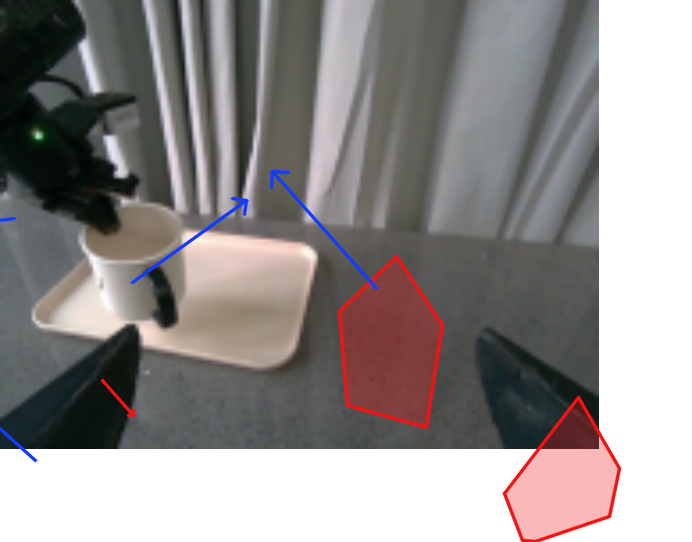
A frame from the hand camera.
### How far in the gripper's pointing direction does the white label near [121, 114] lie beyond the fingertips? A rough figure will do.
29 cm

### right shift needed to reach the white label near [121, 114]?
no

